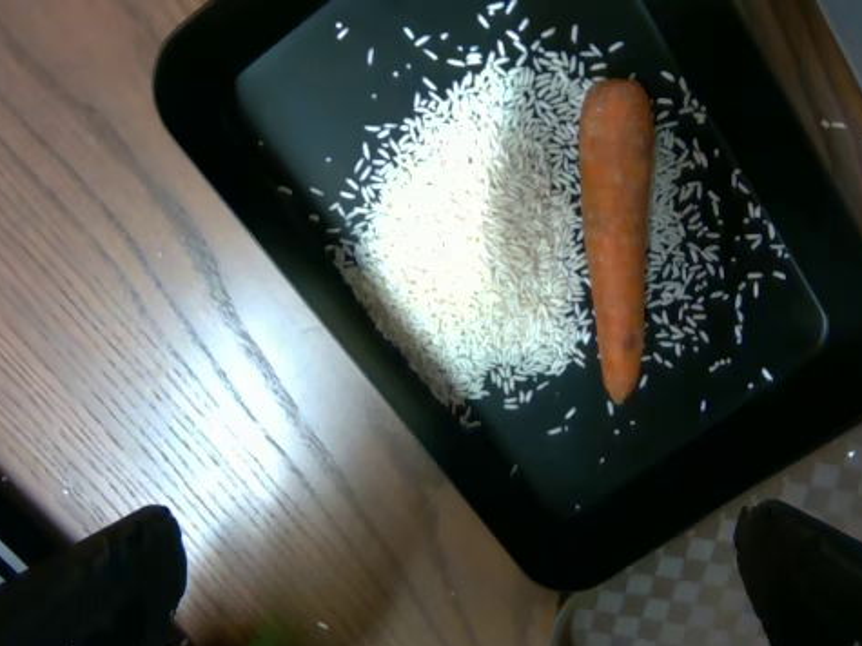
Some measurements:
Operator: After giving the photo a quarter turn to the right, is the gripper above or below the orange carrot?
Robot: above
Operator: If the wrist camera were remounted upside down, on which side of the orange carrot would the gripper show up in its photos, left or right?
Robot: right
